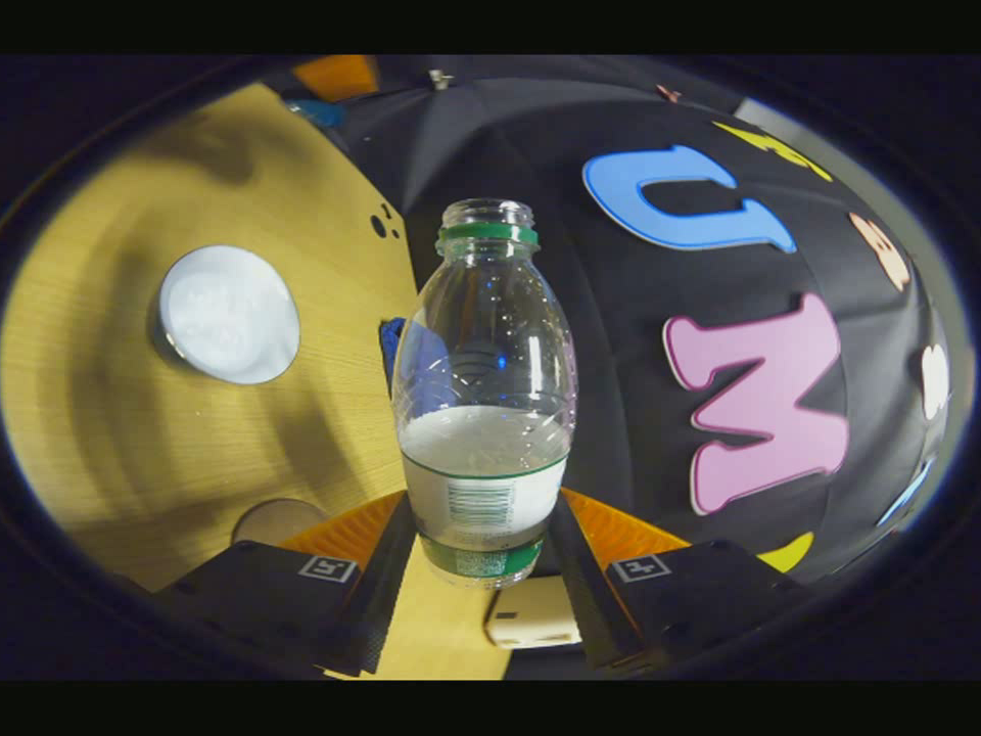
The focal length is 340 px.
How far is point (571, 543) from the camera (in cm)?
10.1
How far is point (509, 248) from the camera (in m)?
0.096
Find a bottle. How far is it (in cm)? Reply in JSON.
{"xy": [484, 409], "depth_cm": 9.7}
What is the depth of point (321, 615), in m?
0.053
